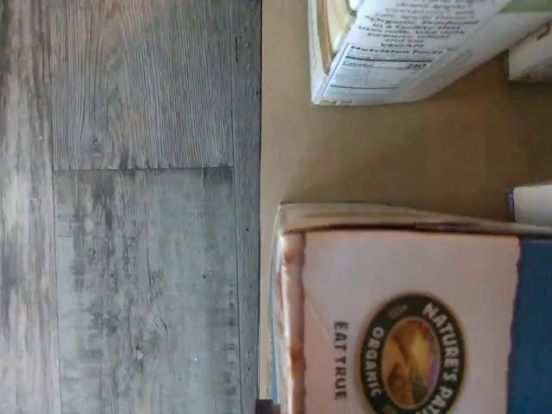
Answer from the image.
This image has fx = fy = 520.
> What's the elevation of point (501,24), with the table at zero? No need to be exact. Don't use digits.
six inches
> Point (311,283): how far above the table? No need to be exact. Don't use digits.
eight inches
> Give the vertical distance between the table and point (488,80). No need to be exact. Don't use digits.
zero inches
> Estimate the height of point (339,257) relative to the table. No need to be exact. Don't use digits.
eight inches
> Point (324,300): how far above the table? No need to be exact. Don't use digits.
eight inches
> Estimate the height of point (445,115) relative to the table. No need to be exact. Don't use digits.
zero inches
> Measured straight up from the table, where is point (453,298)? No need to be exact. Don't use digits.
eight inches
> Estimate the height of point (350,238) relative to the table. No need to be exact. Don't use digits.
eight inches
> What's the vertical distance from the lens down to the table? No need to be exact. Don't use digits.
twelve inches
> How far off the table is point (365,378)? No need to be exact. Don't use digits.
eight inches
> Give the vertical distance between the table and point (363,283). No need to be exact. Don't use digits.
eight inches
